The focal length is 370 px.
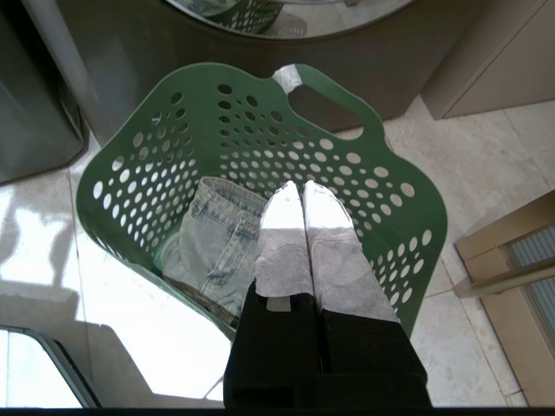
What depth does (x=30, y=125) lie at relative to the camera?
59.1cm

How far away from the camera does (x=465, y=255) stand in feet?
2.502

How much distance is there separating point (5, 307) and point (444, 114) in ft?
3.177

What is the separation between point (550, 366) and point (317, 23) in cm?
66.3

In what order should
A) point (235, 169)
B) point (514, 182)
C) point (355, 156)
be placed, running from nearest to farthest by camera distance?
point (355, 156) → point (235, 169) → point (514, 182)

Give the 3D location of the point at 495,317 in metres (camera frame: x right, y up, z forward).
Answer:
(0.418, -0.210, 0.721)

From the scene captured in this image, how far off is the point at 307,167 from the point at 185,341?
36.1 centimetres

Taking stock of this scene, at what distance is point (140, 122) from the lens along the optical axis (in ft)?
1.473

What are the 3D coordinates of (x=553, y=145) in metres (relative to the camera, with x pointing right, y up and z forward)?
(0.683, 0.154, 0.934)

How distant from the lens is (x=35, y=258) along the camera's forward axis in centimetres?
64.7

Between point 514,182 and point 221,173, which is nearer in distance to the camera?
point 221,173

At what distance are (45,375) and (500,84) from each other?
37.86 inches

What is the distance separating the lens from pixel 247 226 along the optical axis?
26.49 inches

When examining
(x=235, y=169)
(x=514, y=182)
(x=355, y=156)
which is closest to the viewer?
(x=355, y=156)

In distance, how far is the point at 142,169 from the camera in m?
0.502

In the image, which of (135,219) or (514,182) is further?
(514,182)

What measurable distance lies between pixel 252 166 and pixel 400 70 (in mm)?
338

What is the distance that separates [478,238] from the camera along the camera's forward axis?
2.358 ft

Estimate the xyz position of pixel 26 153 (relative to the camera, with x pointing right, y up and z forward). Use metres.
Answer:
(-0.437, 0.094, 0.644)

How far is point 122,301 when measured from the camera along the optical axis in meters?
0.643

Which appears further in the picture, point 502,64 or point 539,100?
point 539,100

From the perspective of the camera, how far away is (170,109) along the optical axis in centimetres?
49.6

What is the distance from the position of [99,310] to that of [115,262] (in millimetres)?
86
